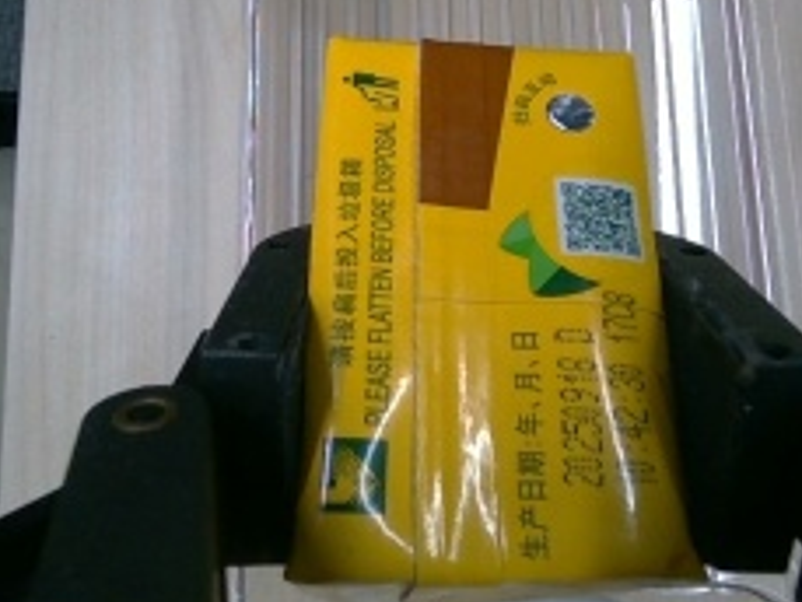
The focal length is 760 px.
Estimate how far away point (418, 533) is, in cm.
6.5
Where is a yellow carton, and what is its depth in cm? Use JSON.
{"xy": [492, 470], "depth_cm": 6.7}
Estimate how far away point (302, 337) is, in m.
0.069
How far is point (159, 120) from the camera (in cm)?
24.6
